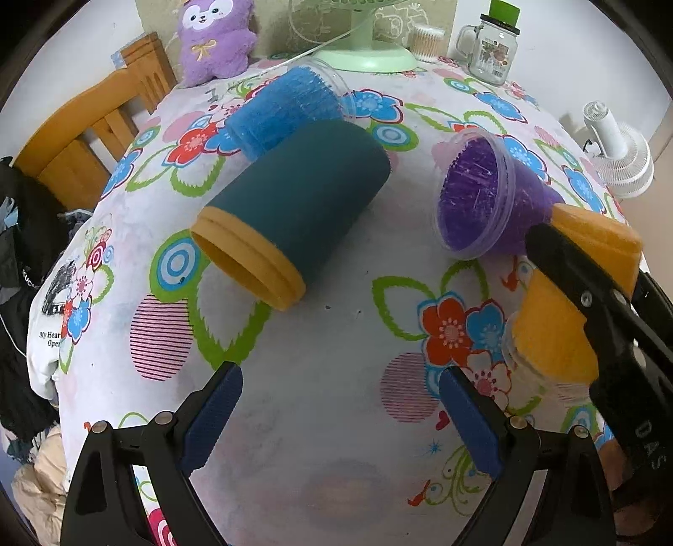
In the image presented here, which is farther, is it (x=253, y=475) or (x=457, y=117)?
(x=457, y=117)

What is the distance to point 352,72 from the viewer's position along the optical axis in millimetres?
265

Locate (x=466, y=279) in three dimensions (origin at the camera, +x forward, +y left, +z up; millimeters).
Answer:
(148, -80, 8)

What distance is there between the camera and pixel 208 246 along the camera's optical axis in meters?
0.12

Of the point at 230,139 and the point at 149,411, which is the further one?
the point at 230,139

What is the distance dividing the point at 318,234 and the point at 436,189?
0.12 m

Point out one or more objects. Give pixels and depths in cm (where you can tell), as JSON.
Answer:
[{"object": "blue cup", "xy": [286, 109], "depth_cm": 14.0}, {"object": "purple cup", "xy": [484, 193]}]

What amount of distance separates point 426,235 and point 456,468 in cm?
14.5

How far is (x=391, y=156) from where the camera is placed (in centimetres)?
18.8

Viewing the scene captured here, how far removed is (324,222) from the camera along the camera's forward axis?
115mm

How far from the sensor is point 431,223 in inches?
6.43

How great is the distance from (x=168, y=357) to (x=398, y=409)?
0.451 ft

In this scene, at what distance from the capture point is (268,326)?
13.9cm

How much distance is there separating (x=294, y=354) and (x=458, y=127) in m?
0.27

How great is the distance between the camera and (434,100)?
0.774ft

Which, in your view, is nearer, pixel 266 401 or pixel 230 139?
pixel 266 401

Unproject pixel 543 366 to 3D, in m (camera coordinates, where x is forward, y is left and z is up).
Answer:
(0.087, -0.093, -0.034)

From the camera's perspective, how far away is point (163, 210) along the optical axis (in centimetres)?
17.4
